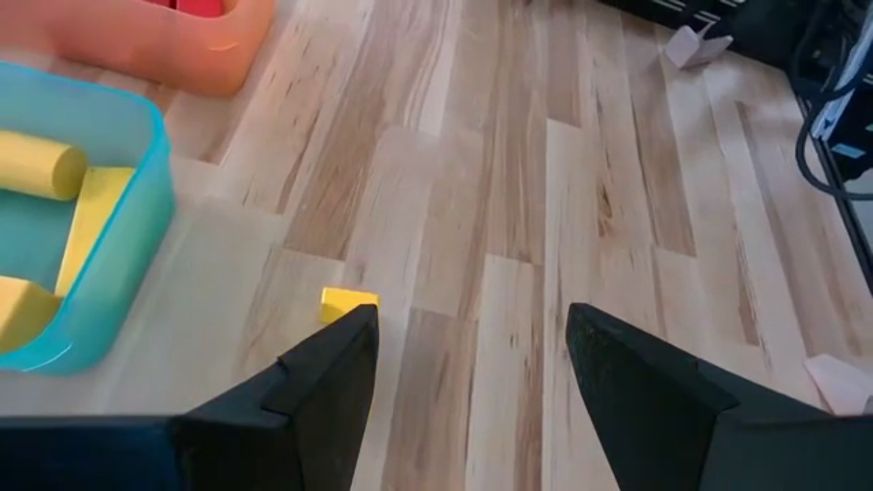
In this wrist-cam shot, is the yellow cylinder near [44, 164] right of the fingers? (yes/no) No.
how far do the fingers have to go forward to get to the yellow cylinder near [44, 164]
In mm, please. 120 millimetres.
